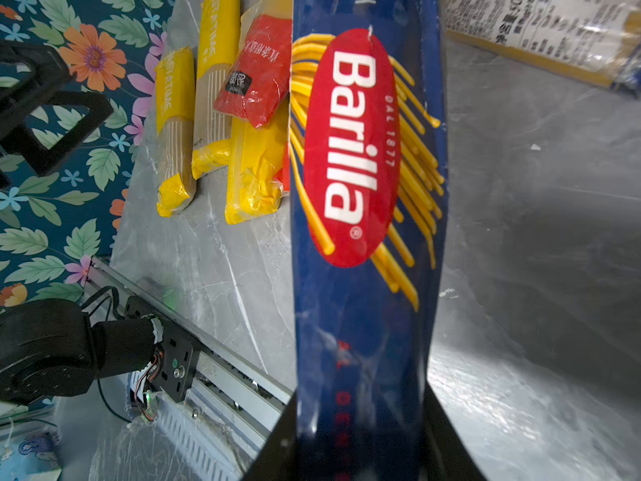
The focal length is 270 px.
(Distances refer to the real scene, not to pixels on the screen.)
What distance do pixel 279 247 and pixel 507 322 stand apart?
0.223 meters

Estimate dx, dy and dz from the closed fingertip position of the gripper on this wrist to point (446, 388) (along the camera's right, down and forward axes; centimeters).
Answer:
(7.7, 5.1, 8.9)

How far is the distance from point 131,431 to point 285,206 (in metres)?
0.381

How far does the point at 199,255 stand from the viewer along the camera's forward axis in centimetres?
39.9

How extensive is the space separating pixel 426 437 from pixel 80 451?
26.63 inches

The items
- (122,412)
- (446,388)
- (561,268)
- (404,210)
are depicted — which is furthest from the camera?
(122,412)

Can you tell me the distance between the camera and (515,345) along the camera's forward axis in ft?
0.527

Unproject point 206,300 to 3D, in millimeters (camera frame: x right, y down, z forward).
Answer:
(-143, 71, 376)

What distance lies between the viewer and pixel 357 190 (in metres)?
0.066

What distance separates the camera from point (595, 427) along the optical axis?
0.133m

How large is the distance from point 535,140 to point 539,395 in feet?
0.512

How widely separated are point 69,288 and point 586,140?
32.51 inches

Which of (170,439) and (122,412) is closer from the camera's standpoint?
(170,439)

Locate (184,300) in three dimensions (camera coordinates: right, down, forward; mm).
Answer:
(-183, 77, 406)

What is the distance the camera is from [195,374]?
36.7 cm

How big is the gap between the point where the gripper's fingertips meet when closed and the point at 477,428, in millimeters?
137

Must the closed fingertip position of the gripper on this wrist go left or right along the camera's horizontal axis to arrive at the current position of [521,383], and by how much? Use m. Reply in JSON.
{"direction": "right", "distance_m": 0.114}

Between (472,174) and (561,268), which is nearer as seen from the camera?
(561,268)

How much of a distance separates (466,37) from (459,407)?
10.10 inches

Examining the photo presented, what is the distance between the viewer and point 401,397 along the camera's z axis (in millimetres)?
64

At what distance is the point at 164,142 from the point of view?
0.427 meters

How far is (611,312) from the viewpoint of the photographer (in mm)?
133

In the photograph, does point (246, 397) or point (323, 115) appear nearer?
point (323, 115)

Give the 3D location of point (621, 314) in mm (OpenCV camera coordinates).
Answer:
(171, 40, 130)

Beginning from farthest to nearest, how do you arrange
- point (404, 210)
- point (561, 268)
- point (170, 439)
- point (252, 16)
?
point (170, 439) → point (252, 16) → point (561, 268) → point (404, 210)

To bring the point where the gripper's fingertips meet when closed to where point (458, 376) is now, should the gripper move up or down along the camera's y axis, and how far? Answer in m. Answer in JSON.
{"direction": "down", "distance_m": 0.042}

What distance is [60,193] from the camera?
0.583 m
